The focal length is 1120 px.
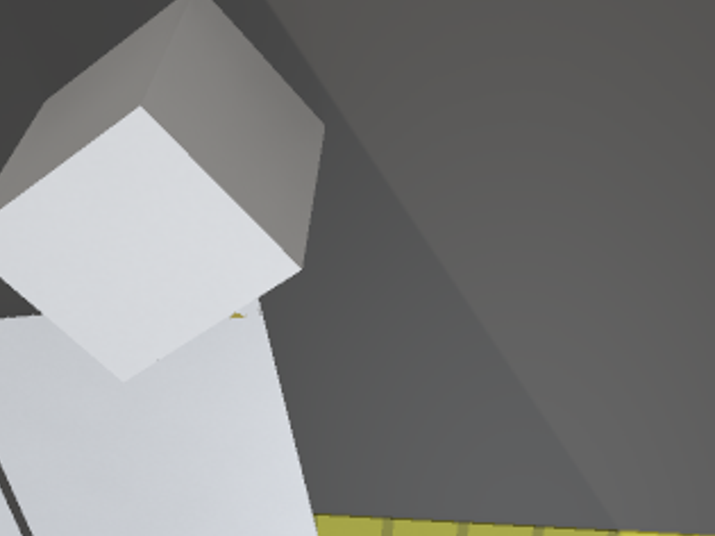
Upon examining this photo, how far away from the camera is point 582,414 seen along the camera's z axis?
0.175 m

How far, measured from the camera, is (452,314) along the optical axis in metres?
0.165

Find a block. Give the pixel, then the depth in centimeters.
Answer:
(155,189), 11.6 centimeters

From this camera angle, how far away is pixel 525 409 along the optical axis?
0.175 meters

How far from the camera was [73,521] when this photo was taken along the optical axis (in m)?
0.194

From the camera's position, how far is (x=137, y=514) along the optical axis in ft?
0.631

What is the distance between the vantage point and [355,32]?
5.51 inches
